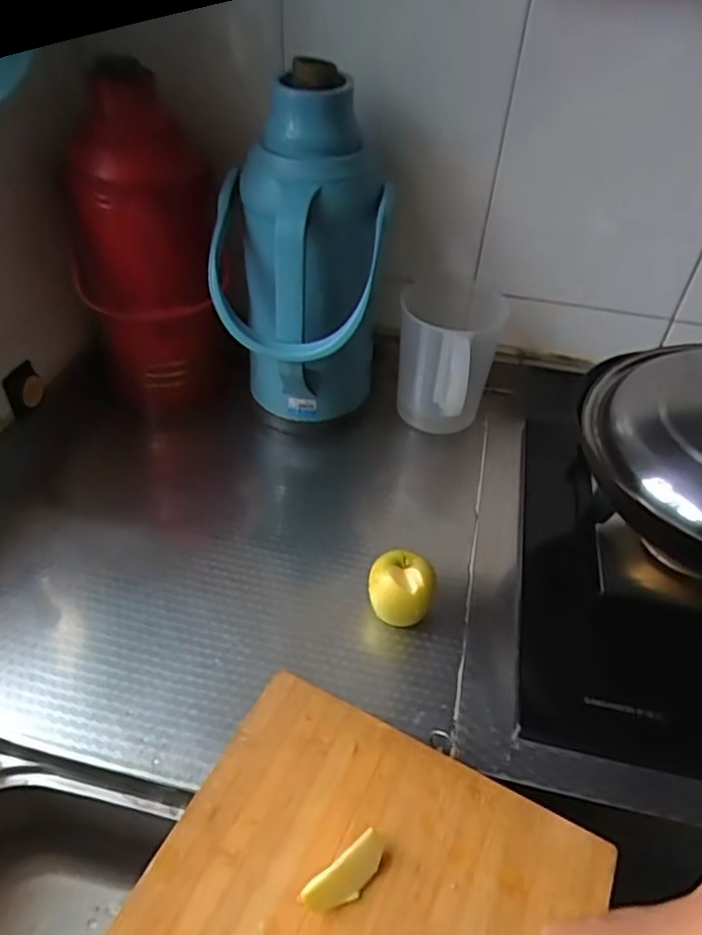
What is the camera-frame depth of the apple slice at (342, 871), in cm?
43.8
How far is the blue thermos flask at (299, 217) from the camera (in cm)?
66.9
